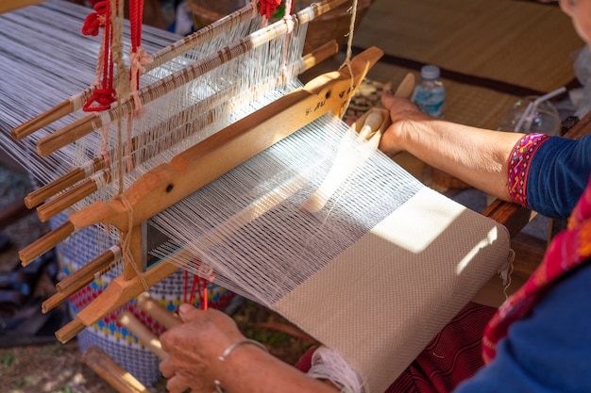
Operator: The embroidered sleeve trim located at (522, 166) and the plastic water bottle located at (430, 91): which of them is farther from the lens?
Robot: The plastic water bottle is further away.
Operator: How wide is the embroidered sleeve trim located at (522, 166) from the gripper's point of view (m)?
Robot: roughly 0.04 m
